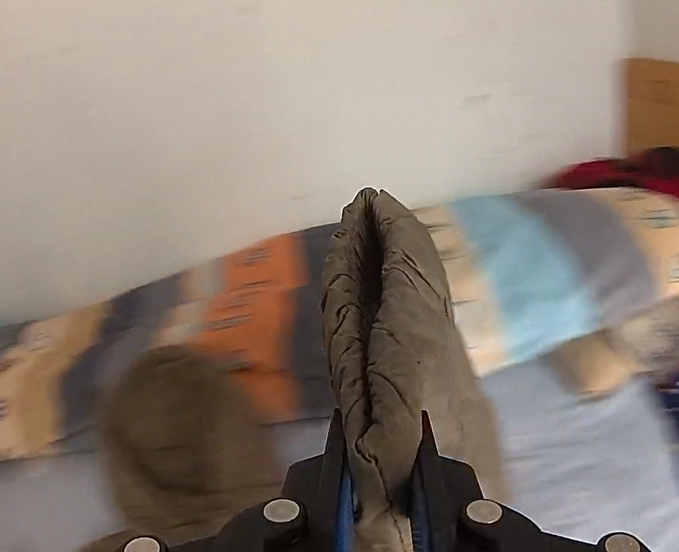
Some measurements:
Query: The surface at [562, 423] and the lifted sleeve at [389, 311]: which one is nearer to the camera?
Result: Pretty sure it's the lifted sleeve at [389, 311].
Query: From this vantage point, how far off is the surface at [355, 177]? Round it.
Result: 1.01 m or so.
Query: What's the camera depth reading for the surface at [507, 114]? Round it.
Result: I'd estimate 0.96 m.
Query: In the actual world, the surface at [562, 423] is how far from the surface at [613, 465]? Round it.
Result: The distance is about 0.10 m.
